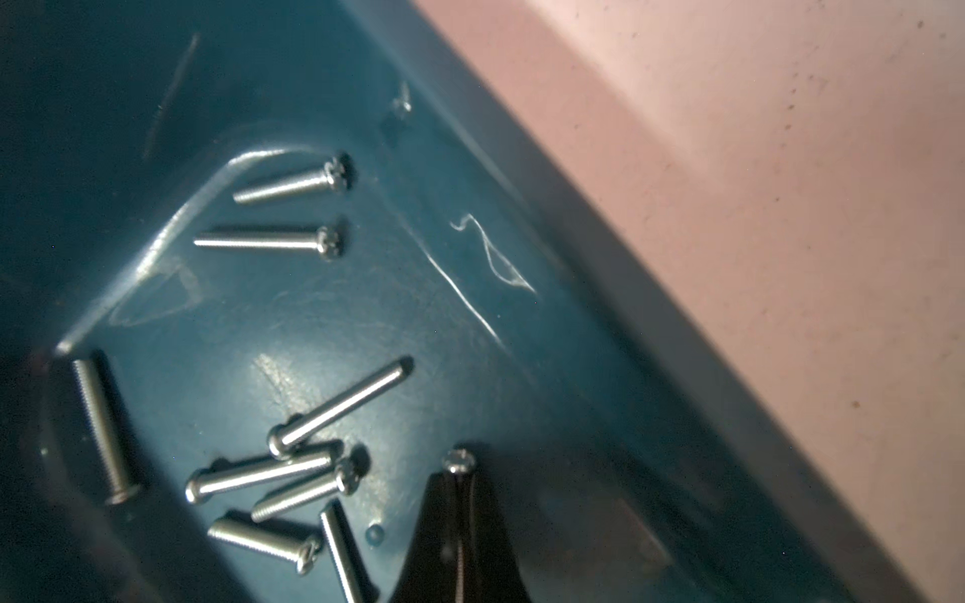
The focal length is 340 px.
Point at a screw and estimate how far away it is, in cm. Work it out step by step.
Position in the image: (299, 551)
Opposite edges: (220, 518), (316, 558)
Size in the image = √((316 − 220)² + (558 − 518)²) = 104 px
Real size ≈ 3.2 cm
Distance = focal length × real size ÷ size in the image = 340 × 3.2 ÷ 104 = 10.5 cm
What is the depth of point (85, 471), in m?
0.105
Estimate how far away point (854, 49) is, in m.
0.092
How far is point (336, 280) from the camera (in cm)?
9.9
